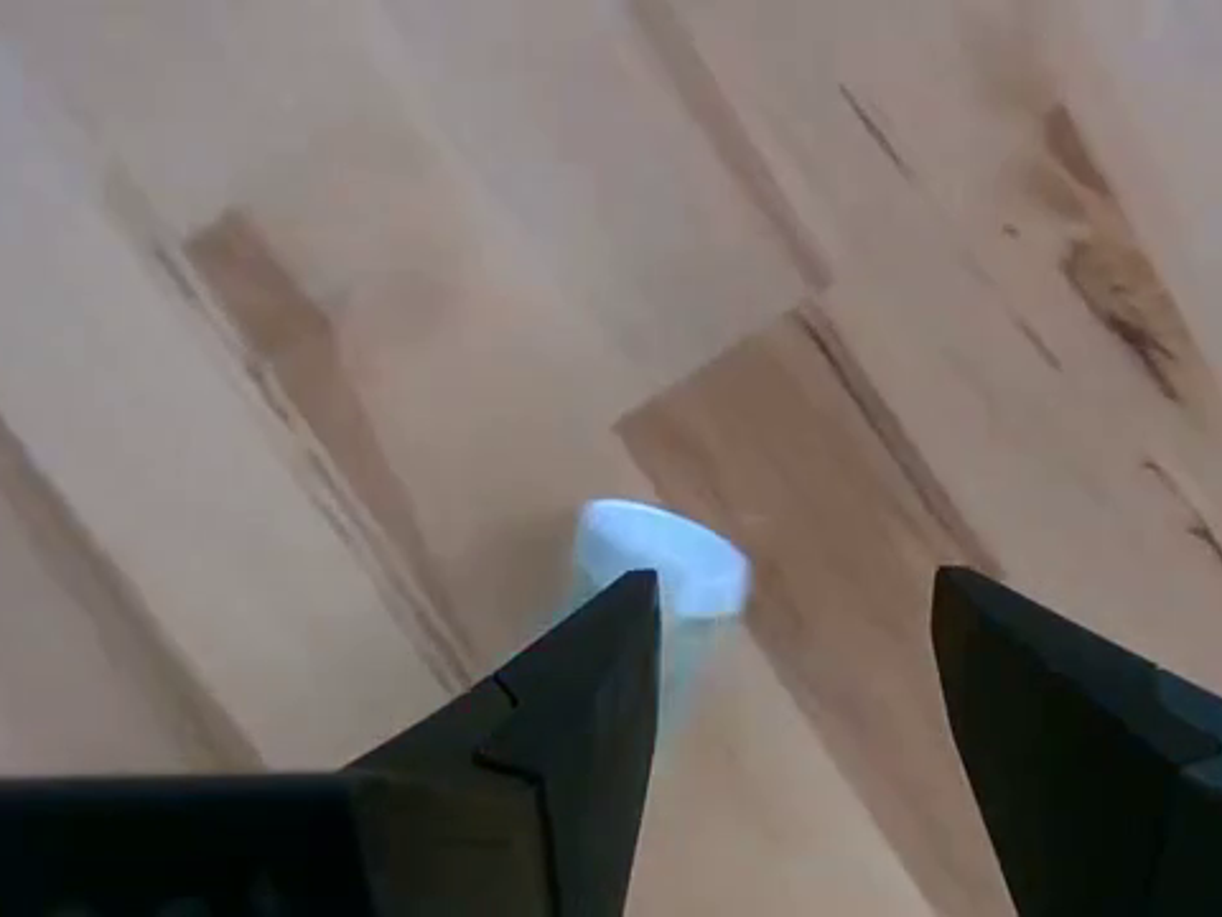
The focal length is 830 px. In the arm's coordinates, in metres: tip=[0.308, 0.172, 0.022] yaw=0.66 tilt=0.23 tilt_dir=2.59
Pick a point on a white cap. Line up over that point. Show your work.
White cap: pixel (632, 536)
Where the gripper would land: (809, 538)
Gap right in the picture ≈ -0.029 m
Gap up in the picture ≈ 0.001 m
Picture right, in the arm's axes = (cos(yaw), sin(yaw)) = (cos(0.66), sin(0.66)) = (0.790, 0.613)
Picture up, in the arm's axes = (-sin(yaw), cos(yaw)) = (-0.613, 0.790)
Move = gap right × picture right + gap up × picture up = -0.029 × (0.790, 0.613) + 0.001 × (-0.613, 0.790) = (-0.024, -0.017) m
New position = tip + move = (0.308, 0.172) + (-0.024, -0.017) = (0.284, 0.155) m
Distance to move = √((-0.024)² + (-0.017)²) = 0.029 m
Already lined up (within 0.02 m)? 0.029 ≥ 0.02, so no
